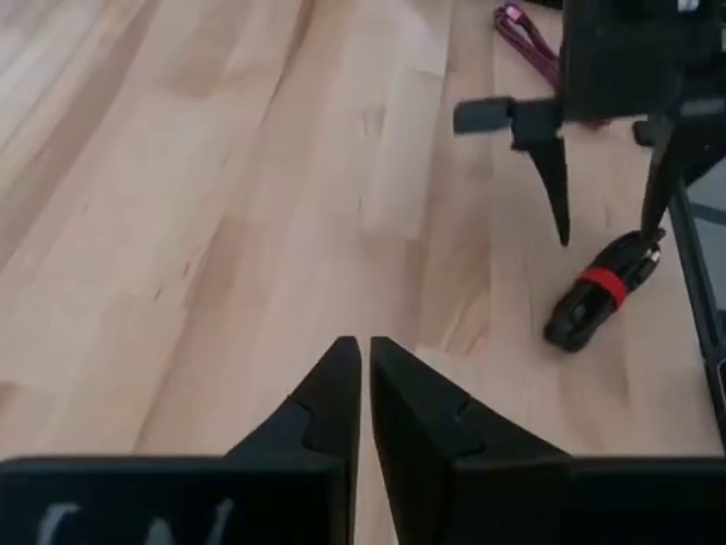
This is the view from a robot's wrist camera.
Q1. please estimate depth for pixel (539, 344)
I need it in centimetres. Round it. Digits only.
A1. 32

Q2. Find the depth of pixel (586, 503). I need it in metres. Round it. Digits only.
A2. 0.04

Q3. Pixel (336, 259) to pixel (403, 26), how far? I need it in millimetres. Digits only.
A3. 283

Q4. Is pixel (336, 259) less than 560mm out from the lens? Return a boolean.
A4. True

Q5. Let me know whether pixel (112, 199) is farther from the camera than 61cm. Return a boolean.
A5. False

